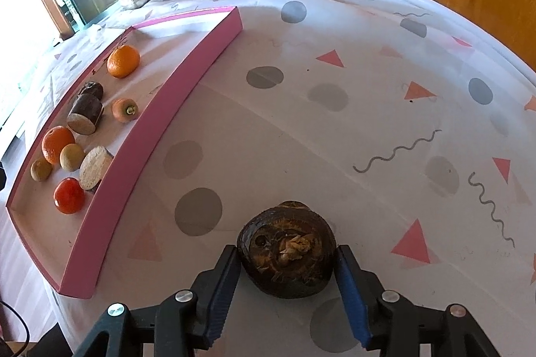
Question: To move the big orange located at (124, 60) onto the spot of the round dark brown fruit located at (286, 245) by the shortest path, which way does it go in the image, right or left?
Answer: right

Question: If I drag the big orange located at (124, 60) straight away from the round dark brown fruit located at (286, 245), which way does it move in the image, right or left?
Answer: left

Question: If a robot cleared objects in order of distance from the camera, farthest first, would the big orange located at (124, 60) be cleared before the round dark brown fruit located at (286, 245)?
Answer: yes

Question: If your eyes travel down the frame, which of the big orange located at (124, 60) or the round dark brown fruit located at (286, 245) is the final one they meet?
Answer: the round dark brown fruit

